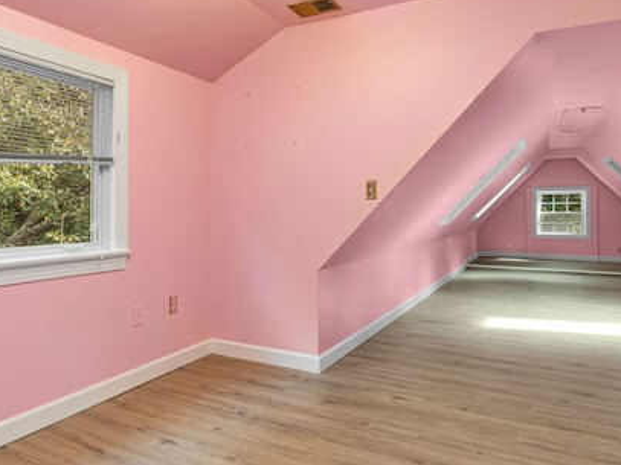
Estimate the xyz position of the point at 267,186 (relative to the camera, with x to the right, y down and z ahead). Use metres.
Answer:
(-0.30, -0.32, 3.02)

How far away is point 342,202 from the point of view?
2.77 metres

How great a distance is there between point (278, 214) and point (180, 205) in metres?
0.67

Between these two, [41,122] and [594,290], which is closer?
[41,122]

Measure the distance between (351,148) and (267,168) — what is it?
2.08 ft

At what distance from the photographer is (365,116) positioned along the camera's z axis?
2635 millimetres

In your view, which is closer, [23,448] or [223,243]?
[23,448]

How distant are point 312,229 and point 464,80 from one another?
1.28m

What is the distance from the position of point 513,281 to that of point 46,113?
6346 millimetres

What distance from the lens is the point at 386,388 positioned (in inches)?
108

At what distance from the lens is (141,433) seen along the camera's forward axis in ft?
7.17

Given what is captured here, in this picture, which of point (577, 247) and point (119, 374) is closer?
point (119, 374)

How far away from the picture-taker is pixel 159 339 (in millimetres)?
2890

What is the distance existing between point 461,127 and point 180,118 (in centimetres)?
183

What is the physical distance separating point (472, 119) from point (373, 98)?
0.62m

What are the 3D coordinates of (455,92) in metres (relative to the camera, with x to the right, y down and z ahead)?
(0.80, -0.78, 2.37)

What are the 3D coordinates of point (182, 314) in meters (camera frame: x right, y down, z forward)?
(-0.89, 0.56, 3.06)

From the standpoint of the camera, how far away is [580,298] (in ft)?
17.7

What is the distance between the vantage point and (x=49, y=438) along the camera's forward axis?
2128mm

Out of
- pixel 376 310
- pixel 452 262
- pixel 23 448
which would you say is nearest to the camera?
pixel 23 448

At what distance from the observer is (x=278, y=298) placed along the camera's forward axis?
10.0 ft

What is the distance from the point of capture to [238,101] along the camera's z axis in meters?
3.07

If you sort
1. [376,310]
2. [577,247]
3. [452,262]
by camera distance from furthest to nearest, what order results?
[577,247] > [452,262] > [376,310]
